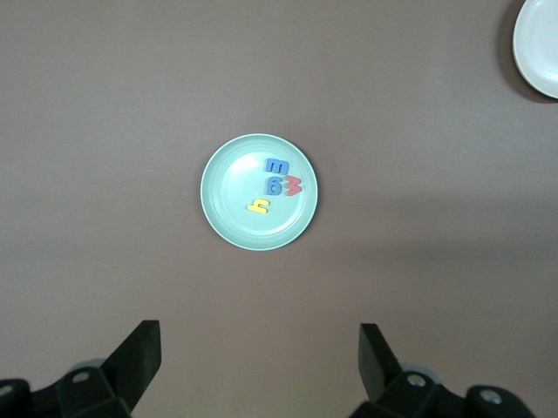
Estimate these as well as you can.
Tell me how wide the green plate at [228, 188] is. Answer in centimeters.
~19.9 centimeters
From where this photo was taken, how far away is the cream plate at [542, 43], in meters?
~0.535 meters
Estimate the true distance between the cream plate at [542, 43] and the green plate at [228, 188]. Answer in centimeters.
~56.0 centimeters
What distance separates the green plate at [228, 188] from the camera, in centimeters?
~59.6 centimeters
